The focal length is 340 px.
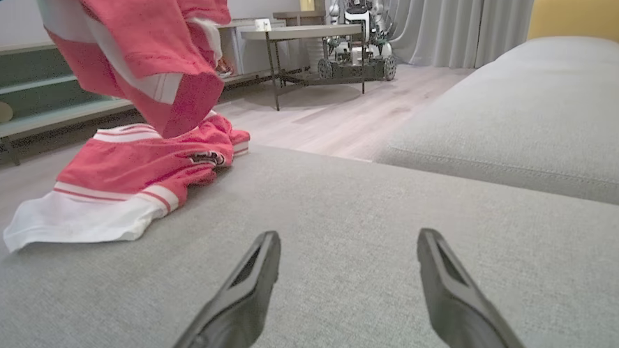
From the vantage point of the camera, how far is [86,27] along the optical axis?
30.7cm

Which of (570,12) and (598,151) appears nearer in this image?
(598,151)

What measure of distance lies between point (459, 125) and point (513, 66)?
63.5 centimetres

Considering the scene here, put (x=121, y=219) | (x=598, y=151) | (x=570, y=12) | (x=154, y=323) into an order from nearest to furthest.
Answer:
(x=154, y=323)
(x=121, y=219)
(x=598, y=151)
(x=570, y=12)

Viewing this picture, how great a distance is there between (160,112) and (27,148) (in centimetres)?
220.2

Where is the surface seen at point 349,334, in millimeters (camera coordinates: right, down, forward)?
(23, 90, 192)

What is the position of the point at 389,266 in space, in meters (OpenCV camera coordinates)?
(0.056, 0.064, 0.238)

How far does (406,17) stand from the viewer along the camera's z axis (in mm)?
3562

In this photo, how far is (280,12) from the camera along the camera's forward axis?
2.95 metres

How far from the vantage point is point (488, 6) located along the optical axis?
306.7 cm

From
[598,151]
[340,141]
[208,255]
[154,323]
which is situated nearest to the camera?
[154,323]

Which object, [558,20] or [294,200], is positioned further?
[558,20]

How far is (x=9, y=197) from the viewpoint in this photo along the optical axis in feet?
4.60

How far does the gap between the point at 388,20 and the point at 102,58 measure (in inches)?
135.06

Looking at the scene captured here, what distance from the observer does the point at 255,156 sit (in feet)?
1.57

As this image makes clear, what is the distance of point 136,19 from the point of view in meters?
0.29

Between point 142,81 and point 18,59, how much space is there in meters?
2.13

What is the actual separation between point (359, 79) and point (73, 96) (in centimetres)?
184.7

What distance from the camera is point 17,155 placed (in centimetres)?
176.6

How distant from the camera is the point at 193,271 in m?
0.26

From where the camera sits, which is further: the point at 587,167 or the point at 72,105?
the point at 72,105

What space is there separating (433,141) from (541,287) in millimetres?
388

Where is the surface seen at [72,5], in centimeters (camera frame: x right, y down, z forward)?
(-19.4, -13.8, 30.2)
